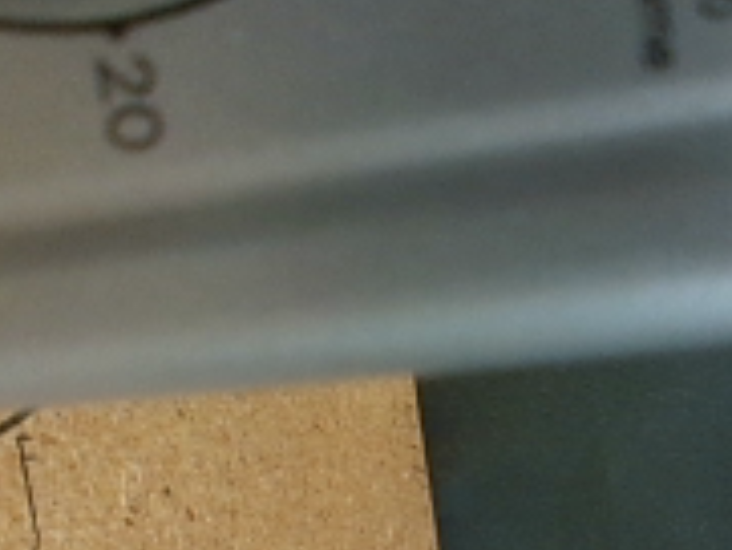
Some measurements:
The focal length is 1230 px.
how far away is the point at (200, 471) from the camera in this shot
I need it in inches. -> 11.6 inches
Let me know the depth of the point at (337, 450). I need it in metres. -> 0.375 metres
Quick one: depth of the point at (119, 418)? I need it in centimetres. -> 26.4 centimetres
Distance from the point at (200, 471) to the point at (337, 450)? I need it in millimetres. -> 87 millimetres
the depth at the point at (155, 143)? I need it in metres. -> 0.057 metres
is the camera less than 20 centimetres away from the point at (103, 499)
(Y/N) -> N
